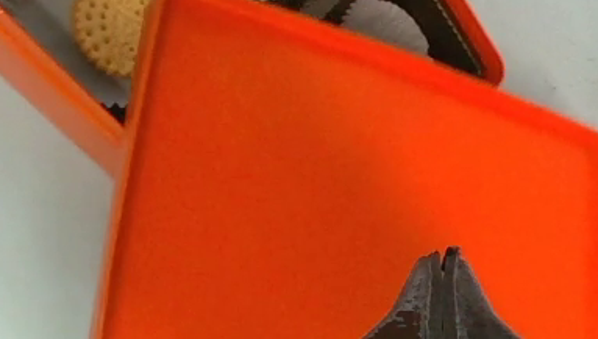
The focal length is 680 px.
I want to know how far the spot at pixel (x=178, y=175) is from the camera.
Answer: Its depth is about 28.7 cm.
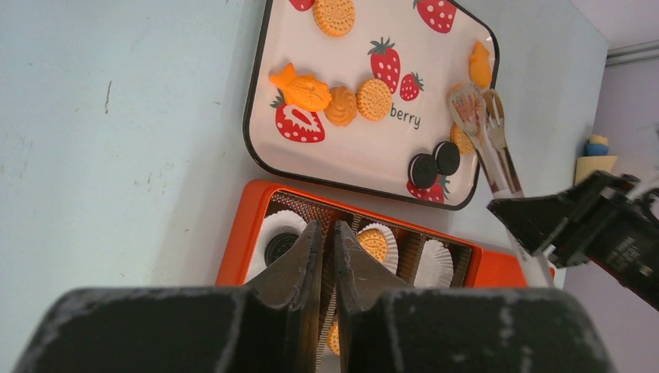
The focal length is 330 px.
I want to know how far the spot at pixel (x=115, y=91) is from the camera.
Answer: Its depth is about 25.9 cm.
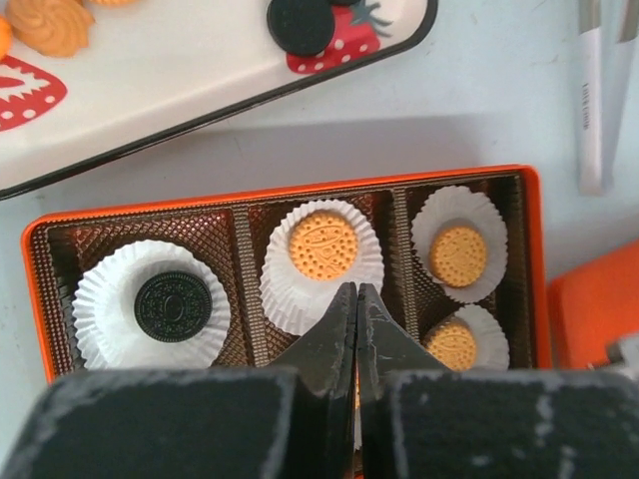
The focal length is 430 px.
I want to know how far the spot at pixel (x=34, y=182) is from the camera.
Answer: Its depth is about 26.5 cm.
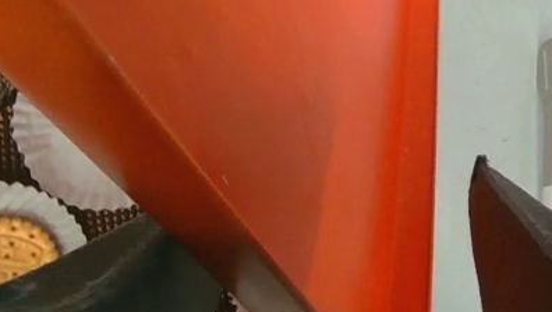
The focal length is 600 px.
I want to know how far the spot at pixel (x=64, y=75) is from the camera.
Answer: Its depth is about 7.3 cm.
